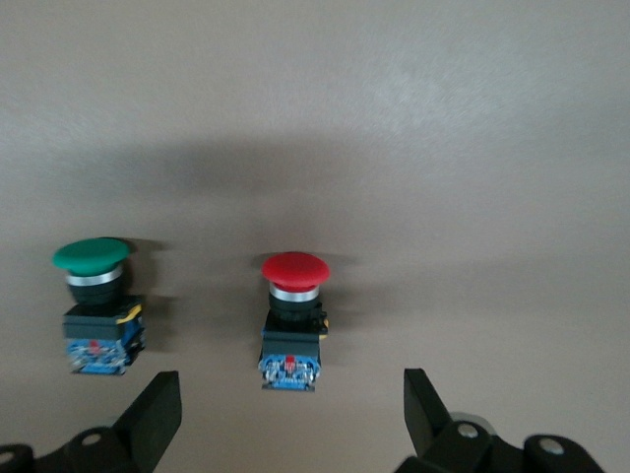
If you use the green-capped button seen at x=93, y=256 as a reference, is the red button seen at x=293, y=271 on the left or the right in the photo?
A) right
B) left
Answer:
A
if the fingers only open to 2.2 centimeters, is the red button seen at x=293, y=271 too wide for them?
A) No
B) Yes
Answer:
B
